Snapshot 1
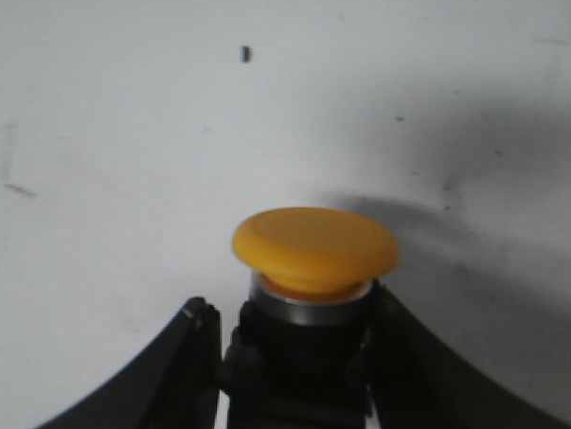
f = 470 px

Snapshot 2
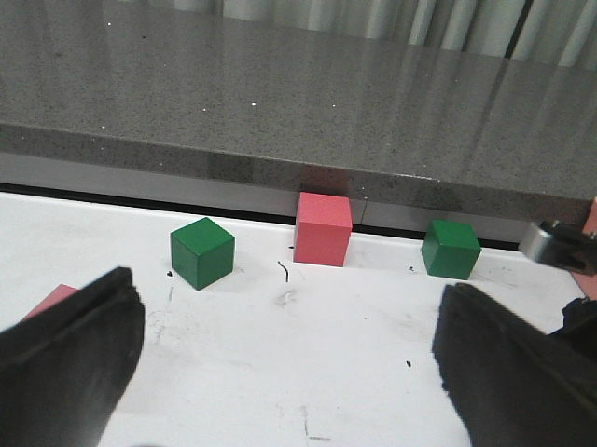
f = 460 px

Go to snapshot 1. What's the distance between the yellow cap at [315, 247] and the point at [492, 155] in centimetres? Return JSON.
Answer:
{"result_cm": 8.0}
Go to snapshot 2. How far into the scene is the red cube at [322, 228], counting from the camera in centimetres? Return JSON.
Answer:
{"result_cm": 50.3}
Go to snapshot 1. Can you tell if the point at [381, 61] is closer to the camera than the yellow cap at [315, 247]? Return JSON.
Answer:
{"result": false}
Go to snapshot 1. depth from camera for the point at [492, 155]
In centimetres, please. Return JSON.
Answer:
{"result_cm": 14.8}
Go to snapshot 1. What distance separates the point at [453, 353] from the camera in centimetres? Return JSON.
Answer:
{"result_cm": 8.3}
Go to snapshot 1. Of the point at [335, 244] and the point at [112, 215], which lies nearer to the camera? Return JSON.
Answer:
{"result": "point at [335, 244]"}
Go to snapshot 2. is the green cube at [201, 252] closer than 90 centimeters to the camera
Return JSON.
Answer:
{"result": true}
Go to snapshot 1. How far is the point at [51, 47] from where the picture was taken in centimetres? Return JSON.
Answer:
{"result_cm": 19.4}
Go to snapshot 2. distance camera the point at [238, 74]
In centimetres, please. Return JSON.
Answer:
{"result_cm": 75.4}
